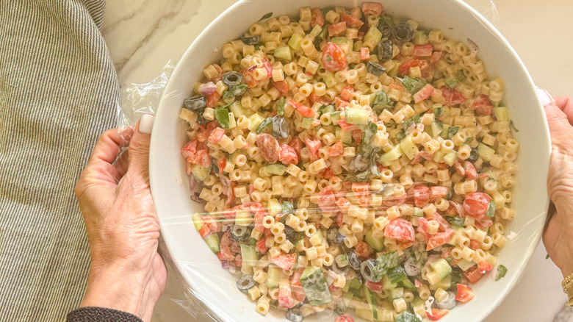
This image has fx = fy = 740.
With the gripper opened to 3 centimetres, will the diced cucumber near column 315, row 286 fit between the fingers?
A: Yes
B: No
=> A: Yes
Longest visible extent of the diced cucumber near column 315, row 286?
A: 3 centimetres
B: 6 centimetres
=> A: 3 centimetres
